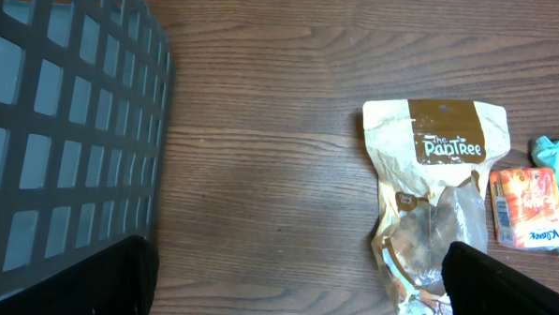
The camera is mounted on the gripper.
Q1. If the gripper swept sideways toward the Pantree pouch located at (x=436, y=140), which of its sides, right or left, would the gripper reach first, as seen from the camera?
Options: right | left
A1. left

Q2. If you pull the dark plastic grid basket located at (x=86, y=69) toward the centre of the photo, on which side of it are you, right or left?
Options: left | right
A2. right

